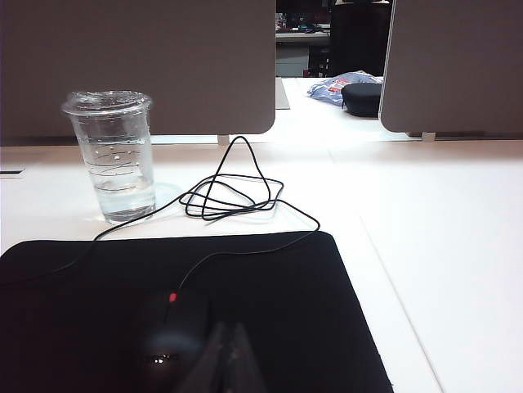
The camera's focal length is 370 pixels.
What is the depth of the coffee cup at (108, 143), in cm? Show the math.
Real size ≈ 15.8 cm
Opposite edges: (106, 92), (112, 223)
Size in the image = sqrt((112 - 106)^2 + (223 - 92)^2) = 131 px
Depth = focal length * real size / size in the image = 370 * 15.8 / 131 = 44.6 cm
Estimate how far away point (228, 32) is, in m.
0.637
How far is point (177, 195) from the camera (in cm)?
53.6
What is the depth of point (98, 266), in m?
0.381
